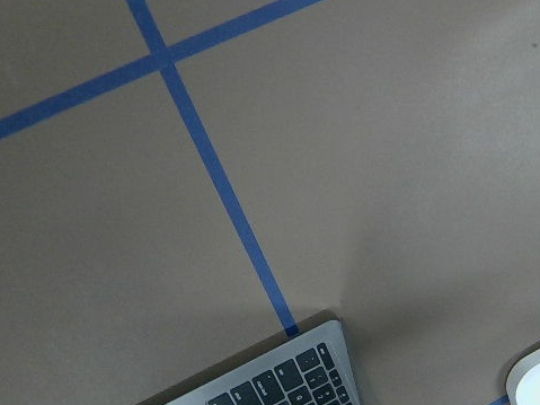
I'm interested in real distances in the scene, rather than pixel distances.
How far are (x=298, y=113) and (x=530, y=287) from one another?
0.262m

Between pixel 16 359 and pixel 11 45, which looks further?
pixel 16 359

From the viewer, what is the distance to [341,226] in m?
0.384

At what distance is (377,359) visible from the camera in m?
0.430

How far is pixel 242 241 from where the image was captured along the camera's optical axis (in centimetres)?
37.2

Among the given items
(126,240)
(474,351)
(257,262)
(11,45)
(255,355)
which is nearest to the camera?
(11,45)

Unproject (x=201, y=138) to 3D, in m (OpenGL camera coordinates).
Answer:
(-0.044, 0.041, -0.344)

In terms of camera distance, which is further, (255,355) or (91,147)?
(255,355)

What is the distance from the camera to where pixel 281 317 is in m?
0.397

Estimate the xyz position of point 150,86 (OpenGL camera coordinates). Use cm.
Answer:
(-7.3, 7.1, -32.8)

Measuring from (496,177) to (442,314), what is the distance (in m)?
0.121

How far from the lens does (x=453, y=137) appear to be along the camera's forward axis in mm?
382

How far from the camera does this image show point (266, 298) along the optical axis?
0.389 m

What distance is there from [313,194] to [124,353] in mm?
177

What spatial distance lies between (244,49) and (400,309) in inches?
9.31

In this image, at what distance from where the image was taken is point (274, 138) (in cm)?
35.4

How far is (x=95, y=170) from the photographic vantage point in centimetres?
33.6

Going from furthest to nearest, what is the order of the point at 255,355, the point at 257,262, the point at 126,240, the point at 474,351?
the point at 474,351, the point at 255,355, the point at 257,262, the point at 126,240

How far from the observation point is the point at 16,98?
31.5 cm

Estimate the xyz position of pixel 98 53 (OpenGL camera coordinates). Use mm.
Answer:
(-100, 87, -317)

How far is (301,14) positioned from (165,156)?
0.125m

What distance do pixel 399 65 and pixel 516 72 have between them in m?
0.094

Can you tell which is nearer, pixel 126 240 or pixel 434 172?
pixel 126 240
